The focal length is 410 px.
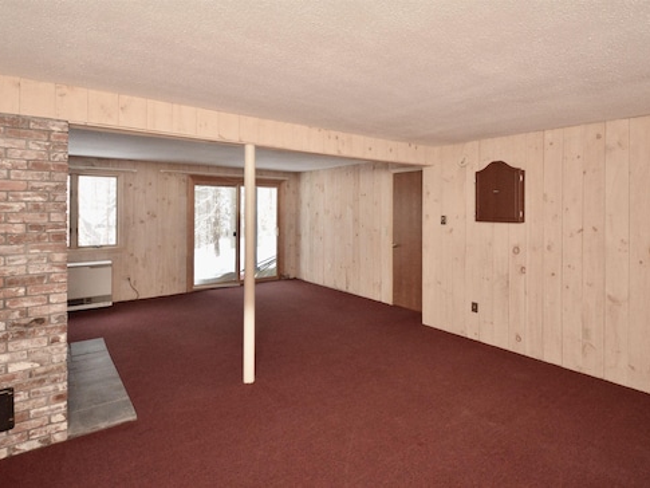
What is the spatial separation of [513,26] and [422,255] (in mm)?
3893

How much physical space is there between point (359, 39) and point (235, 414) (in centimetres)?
258

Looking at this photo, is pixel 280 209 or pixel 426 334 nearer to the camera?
pixel 426 334

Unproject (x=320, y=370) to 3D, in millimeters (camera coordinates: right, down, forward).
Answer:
(-32, 1176, 3826)

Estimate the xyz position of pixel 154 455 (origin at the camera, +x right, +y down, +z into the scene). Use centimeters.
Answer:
(-102, 127, 253)

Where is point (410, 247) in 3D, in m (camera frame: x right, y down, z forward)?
(1.30, 0.05, 6.17)

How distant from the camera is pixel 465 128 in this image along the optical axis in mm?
3805

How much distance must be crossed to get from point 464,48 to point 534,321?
3.08m

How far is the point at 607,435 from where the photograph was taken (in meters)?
2.65

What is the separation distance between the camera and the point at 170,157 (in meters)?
6.51

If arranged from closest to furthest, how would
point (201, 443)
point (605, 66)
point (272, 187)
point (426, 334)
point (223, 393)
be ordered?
1. point (605, 66)
2. point (201, 443)
3. point (223, 393)
4. point (426, 334)
5. point (272, 187)

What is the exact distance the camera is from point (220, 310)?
6215 mm

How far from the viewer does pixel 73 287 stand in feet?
20.2

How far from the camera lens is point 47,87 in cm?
267

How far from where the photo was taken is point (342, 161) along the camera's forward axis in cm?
701

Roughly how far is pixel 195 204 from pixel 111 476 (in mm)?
5774

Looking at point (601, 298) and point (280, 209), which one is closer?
point (601, 298)

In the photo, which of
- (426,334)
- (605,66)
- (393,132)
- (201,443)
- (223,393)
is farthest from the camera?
(426,334)

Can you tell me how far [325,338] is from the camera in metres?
4.81

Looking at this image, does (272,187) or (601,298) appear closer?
(601,298)

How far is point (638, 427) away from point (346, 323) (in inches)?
130

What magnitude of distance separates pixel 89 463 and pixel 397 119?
10.6 ft

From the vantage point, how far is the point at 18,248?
259cm
